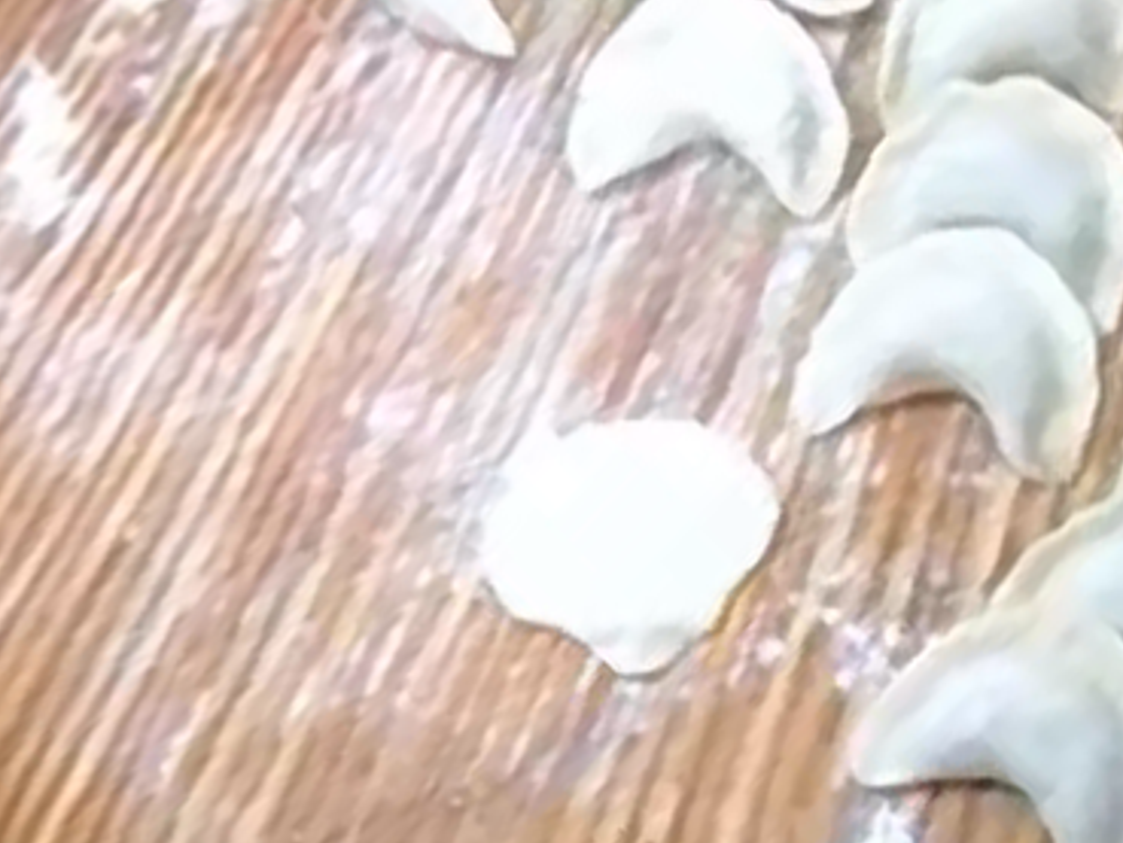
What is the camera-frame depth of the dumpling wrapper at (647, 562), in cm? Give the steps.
Edges: (479, 534), (774, 534)
Physical span across the view ≈ 5.6 cm
Apparent span = 774 - 479 = 295 px
Focal length ≈ 2090 px
Depth = focal length × physical span / apparent span = 2090 × 5.6 / 295 = 39.7 cm
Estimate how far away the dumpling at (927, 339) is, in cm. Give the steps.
Edges: (797, 368), (1100, 368)
Physical span across the view ≈ 5.8 cm
Apparent span = 1100 - 797 = 303 px
Depth = focal length × physical span / apparent span = 2090 × 5.8 / 303 = 40.0 cm
